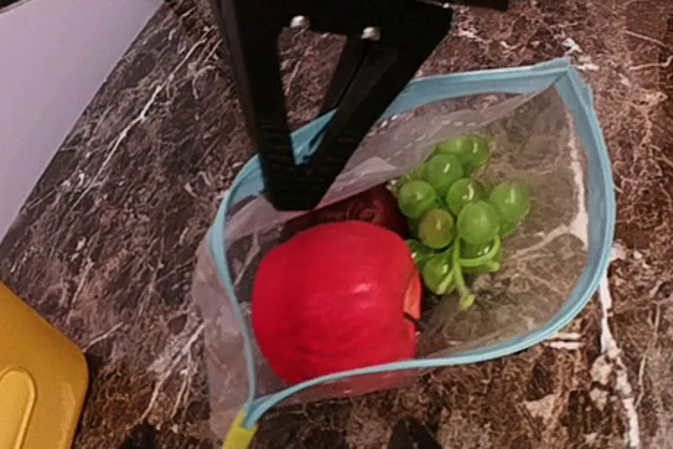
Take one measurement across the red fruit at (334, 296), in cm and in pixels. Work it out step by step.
Physical size ≈ 5.7 cm
Edge pixels: (319, 225), (350, 368)
Size in the image = √((350 − 319)² + (368 − 225)²) = 146 px
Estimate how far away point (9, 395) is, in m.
0.264
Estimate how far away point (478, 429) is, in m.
0.208
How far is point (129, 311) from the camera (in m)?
0.376
